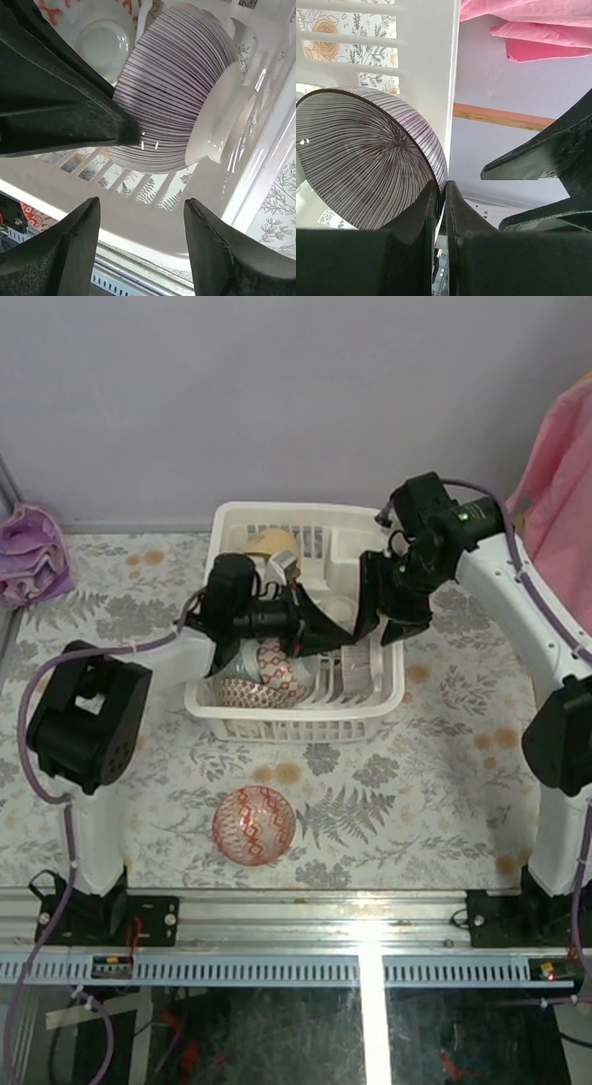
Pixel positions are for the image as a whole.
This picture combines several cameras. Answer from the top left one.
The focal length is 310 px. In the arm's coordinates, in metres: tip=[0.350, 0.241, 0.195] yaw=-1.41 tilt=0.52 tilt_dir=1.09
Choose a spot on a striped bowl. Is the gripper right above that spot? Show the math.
Striped bowl: at (177, 104)
Where the gripper would land: (163, 154)
Error right in the image ≈ 0.005 m
Error up in the image ≈ 0.030 m
Image right, in the arm's axes = (cos(yaw), sin(yaw)) = (cos(-1.41), sin(-1.41)) = (0.160, -0.987)
Image up, in the arm's axes = (-sin(yaw), cos(yaw)) = (0.987, 0.160)
Move = error right × image right + error up × image up = 0.005 × (0.160, -0.987) + 0.030 × (0.987, 0.160) = (0.030, 0.000) m
Target = tip + move = (0.350, 0.241) + (0.030, 0.000) = (0.380, 0.241) m
Length of the move = √(0.030² + 0.000²) = 0.030 m
Lined up (within 0.02 m)? 0.030 ≥ 0.02, so no
